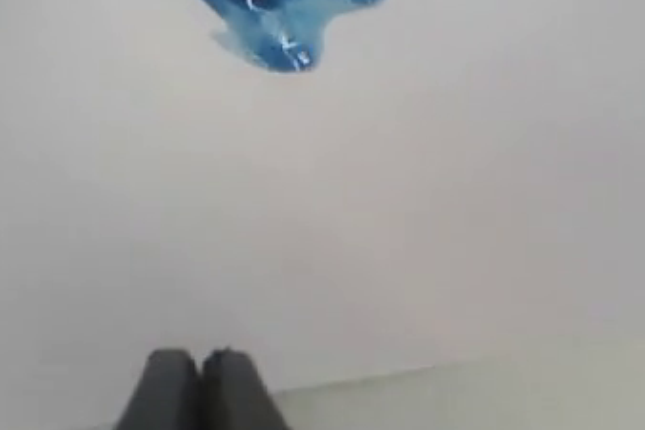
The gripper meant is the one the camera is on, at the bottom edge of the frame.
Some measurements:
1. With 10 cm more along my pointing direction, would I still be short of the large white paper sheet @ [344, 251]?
no
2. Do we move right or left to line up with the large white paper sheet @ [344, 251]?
right
